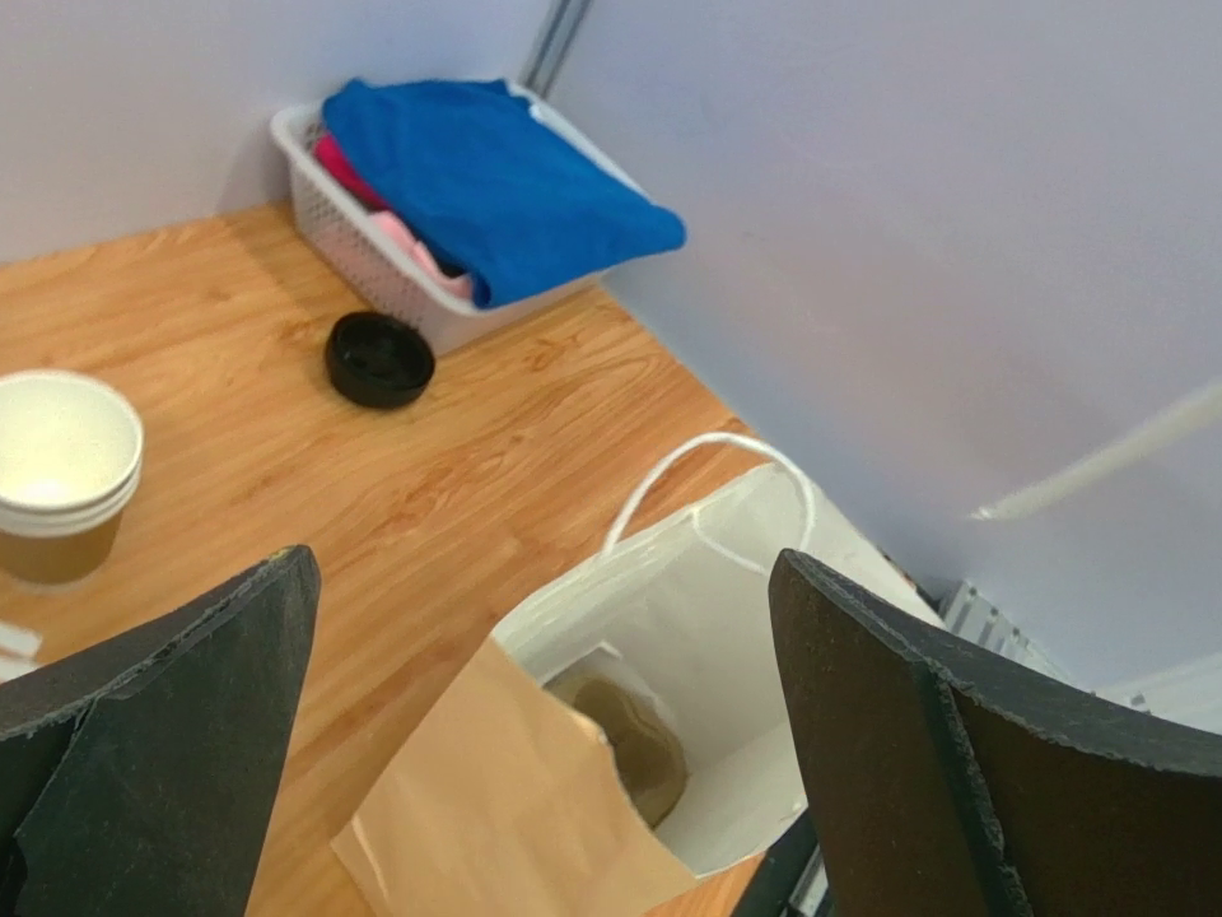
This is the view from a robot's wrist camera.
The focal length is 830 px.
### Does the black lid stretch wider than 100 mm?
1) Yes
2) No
2) No

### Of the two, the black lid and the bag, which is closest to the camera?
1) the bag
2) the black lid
1) the bag

